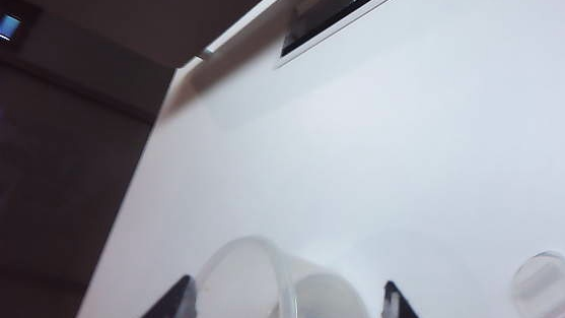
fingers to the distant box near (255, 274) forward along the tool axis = 17.2 cm.
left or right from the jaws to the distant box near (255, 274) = Left.
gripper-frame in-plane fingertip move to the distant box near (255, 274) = Left: 5.3 cm, down: 22.1 cm.
